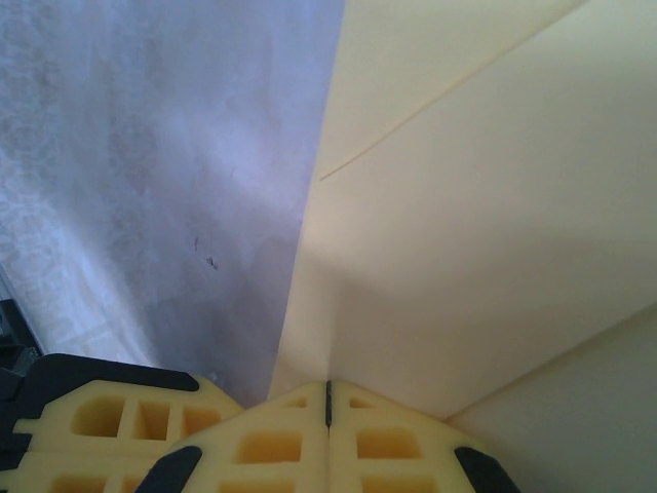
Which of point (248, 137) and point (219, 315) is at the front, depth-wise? Of point (248, 137) and point (219, 315), nearest the camera position is point (248, 137).
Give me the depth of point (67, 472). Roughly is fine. From where the picture was taken, point (67, 472) is about 8 centimeters away.
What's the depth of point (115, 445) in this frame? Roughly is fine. The camera is separated from point (115, 445) by 9 centimeters.
